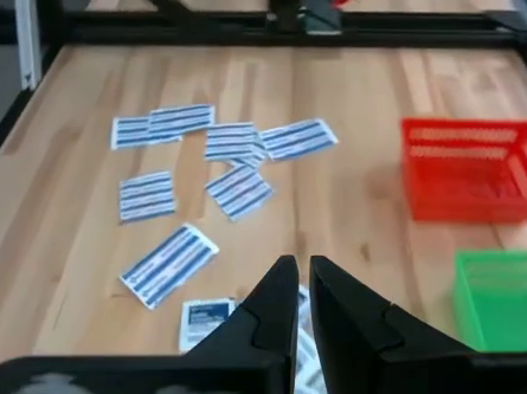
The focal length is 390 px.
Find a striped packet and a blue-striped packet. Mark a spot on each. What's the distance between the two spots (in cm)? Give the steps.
Striped packet: pixel (146, 191), depth ~ 44.6 cm
Blue-striped packet: pixel (164, 270), depth ~ 38.8 cm
Difference in the image plane ~ 9.0 cm
Depth difference = 44.6 - 38.8 = 5.8 cm
Straight-line distance = sqrt(difference in the image plane**2 + depth difference**2) = sqrt(9.0**2 + 5.8**2) = 10.7 cm
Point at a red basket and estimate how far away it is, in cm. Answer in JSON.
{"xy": [484, 176], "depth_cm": 45.8}
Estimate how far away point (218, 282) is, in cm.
38.0
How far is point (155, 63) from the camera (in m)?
0.594
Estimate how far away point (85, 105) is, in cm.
53.8
